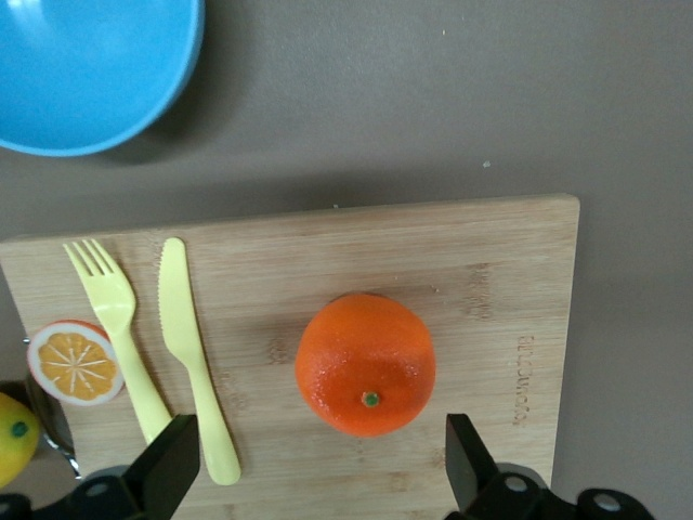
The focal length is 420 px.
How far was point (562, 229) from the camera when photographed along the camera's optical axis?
23.6 centimetres

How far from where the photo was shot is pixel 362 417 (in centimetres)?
20.8

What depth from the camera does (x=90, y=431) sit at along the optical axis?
0.275 meters

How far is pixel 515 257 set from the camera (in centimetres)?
24.1

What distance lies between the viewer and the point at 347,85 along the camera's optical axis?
0.223 metres

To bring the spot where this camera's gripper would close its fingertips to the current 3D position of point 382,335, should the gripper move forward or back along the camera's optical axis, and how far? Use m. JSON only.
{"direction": "forward", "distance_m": 0.042}

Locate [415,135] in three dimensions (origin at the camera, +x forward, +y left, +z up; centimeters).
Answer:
(23.2, -3.6, 7.1)

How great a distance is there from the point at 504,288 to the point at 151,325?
211 millimetres

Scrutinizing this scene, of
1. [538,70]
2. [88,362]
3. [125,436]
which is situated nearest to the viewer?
[538,70]

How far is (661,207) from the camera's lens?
24.7 centimetres

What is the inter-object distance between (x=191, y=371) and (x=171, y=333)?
2.7 cm

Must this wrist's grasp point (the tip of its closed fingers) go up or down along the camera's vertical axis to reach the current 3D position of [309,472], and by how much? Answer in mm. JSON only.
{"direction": "down", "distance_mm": 82}

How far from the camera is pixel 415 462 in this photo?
288mm

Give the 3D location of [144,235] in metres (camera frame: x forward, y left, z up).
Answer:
(0.233, 0.115, 0.016)

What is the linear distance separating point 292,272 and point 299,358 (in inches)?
1.96

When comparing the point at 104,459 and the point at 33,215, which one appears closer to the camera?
the point at 33,215

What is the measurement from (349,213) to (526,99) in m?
0.115

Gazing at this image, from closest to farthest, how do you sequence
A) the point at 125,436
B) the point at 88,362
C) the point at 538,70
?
1. the point at 538,70
2. the point at 88,362
3. the point at 125,436

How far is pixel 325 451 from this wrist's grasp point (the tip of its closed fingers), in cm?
13.6

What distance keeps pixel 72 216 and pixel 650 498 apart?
1.471 feet

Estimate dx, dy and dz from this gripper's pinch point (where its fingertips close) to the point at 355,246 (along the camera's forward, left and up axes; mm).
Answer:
(73, -13, 72)

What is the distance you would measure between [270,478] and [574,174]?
10.92 inches

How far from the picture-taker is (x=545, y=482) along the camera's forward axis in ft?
0.967

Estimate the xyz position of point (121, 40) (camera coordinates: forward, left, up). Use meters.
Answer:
(0.203, 0.111, 0.109)

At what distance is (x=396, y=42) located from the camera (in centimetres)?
21.7

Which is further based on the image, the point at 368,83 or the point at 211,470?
the point at 211,470

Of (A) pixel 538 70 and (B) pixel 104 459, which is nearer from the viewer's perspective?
(A) pixel 538 70
